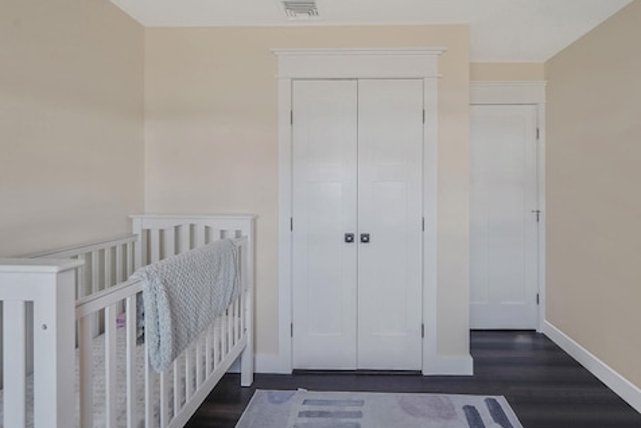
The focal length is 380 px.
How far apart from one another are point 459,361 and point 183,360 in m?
1.61

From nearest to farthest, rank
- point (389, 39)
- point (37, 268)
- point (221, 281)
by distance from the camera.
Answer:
point (37, 268)
point (221, 281)
point (389, 39)

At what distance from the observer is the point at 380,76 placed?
7.66 feet

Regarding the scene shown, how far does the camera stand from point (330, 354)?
2533mm

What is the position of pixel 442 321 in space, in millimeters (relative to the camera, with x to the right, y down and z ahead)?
(782, 673, 2405)

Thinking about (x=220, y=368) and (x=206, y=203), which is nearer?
(x=220, y=368)

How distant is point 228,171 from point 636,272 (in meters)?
2.45

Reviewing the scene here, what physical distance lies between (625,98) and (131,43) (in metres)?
2.94

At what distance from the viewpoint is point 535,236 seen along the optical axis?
2.96 m

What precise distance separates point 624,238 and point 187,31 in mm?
2932

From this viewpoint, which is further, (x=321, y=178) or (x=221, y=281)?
(x=321, y=178)

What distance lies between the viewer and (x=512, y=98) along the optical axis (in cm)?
288

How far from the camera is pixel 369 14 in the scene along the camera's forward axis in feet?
7.13

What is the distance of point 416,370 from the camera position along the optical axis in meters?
2.46

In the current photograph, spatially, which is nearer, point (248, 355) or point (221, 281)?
point (221, 281)

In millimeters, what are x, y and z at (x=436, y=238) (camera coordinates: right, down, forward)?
(744, 154, 2362)

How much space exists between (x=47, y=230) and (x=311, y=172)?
1.36 m

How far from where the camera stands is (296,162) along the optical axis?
2.47 metres

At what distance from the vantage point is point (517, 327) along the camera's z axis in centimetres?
305

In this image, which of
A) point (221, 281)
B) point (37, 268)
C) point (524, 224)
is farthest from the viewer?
point (524, 224)

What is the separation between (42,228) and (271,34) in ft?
5.33

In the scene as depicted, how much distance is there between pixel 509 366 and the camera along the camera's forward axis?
2.47m

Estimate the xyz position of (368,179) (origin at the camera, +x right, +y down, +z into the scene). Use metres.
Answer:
(0.32, -0.23, 2.42)
